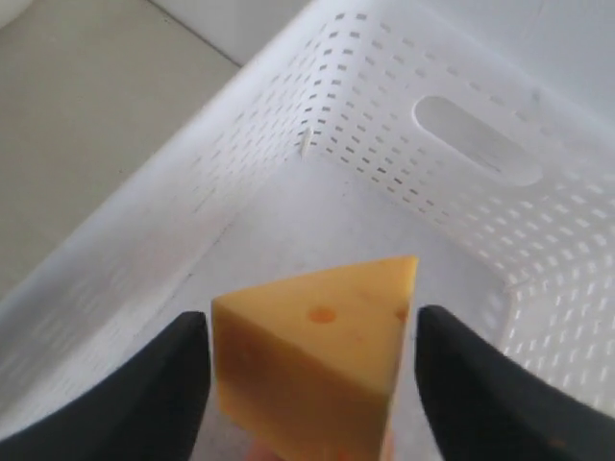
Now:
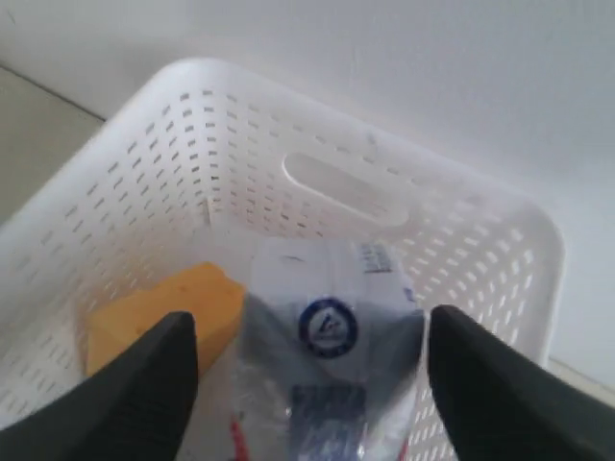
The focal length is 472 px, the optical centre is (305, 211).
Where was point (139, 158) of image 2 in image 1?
[290, 78]
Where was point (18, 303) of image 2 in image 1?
[178, 213]
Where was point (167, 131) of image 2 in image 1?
[314, 51]
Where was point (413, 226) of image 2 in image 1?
[539, 189]
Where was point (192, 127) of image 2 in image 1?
[331, 51]
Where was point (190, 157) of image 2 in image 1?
[314, 83]
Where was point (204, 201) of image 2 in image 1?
[305, 131]
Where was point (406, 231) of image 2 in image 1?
[528, 194]
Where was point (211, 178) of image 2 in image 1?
[323, 108]
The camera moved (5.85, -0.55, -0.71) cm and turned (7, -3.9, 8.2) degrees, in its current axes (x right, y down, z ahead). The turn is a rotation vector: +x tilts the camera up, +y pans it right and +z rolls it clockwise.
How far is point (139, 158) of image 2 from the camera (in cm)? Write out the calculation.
In image 1: (290, 78)
Lens distortion: small
With the camera's turn undone = (290, 78) rotated by (-7, 3.9, -8.2) degrees = (308, 140)
Parallax in x = 308 - 139 = 169 px
Pixels from centre = 308 - 305 = 3 px
Depth = (focal length * move right - pixels from centre * move ahead) / parallax = (472 * 5.85 - 3 * (-0.71)) / 169 = (2761.2 - (-2.13)) / 169 = 2763.33 / 169 = 16.4 cm
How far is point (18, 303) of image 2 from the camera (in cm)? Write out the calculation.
In image 1: (178, 213)
Lens distortion: small
With the camera's turn undone = (178, 213) rotated by (-7, 3.9, -8.2) degrees = (216, 286)
Parallax in x = 216 - 18 = 198 px
Pixels from centre = 216 - 305 = -89 px
Depth = (focal length * move right - pixels from centre * move ahead) / parallax = (472 * 5.85 - (-89) * (-0.71)) / 198 = (2761.2 - 63.19) / 198 = 2698.01 / 198 = 13.6 cm
